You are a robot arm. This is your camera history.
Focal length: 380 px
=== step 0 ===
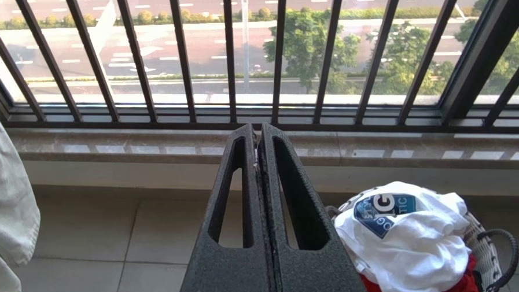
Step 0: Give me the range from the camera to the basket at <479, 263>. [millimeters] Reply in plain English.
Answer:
Somewhere near 948mm.
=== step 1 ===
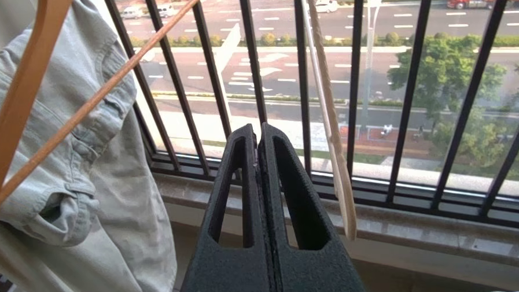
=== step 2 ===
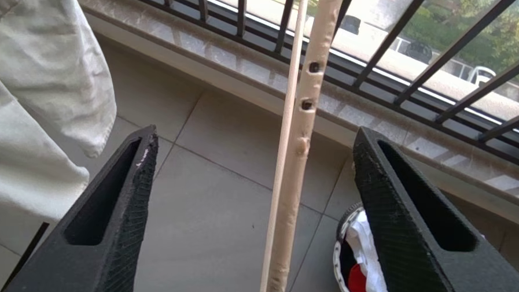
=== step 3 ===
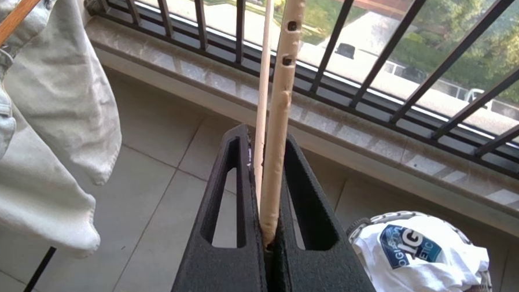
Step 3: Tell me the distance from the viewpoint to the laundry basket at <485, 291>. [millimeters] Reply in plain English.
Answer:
Roughly 1042mm from the viewpoint.
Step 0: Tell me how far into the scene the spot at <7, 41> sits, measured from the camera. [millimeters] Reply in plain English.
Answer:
Depth: 1013mm.
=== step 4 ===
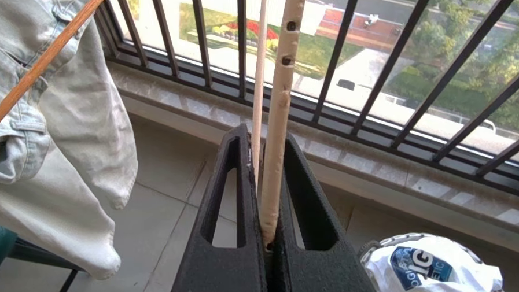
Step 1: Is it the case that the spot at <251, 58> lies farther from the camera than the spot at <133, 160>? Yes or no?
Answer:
yes
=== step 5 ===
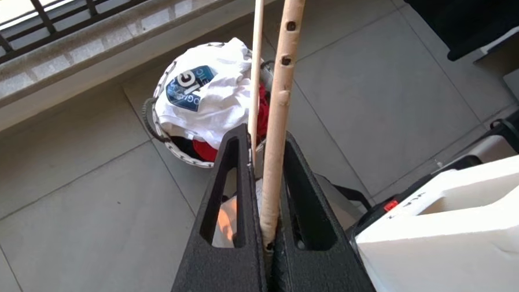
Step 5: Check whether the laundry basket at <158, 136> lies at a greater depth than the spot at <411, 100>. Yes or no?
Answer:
no
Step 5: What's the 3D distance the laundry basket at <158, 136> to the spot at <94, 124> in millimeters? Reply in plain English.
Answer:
About 454mm, straight-line.
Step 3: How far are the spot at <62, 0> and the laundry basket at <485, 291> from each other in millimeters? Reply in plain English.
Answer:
Best guess: 1184mm.
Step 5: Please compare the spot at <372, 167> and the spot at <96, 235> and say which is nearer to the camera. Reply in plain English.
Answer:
The spot at <96, 235> is in front.
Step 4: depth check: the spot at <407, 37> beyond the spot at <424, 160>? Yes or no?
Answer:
no
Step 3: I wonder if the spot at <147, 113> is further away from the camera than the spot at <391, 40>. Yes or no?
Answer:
yes
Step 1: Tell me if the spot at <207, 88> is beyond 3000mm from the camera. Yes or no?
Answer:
no
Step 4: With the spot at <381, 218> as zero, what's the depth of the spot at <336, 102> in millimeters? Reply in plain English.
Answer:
Depth difference is -260mm.
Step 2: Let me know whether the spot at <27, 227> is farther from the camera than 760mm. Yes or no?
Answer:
yes
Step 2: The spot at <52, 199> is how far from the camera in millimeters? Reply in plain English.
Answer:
It's 721mm away.
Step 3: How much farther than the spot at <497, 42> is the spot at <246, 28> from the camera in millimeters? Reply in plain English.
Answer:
Around 293mm deeper.
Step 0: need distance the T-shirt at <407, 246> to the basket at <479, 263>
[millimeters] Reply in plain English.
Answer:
About 226mm.
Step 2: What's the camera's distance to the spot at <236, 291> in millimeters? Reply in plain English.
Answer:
Roughly 1312mm.
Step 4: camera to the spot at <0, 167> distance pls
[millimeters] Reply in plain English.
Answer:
Roughly 425mm.
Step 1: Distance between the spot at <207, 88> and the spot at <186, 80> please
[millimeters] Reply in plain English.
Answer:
Best guess: 72mm.
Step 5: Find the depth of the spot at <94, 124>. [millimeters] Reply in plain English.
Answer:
Estimated at 1330mm.
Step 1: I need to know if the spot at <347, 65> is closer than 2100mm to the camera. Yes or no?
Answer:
yes
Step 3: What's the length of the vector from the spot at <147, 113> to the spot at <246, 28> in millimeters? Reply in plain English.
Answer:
Close to 608mm.
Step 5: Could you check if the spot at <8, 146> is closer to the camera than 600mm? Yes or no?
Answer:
no
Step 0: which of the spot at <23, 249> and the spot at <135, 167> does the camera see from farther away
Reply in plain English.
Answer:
The spot at <135, 167>.
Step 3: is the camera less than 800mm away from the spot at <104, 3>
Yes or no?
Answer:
no
